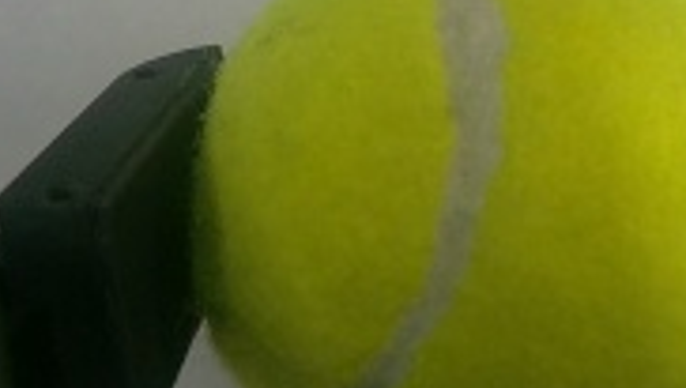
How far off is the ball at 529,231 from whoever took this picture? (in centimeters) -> Roughly 6.3 centimeters.
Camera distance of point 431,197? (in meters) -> Roughly 0.065 meters.
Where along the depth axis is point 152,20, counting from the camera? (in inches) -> Roughly 5.6 inches.
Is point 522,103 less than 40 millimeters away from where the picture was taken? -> Nope.
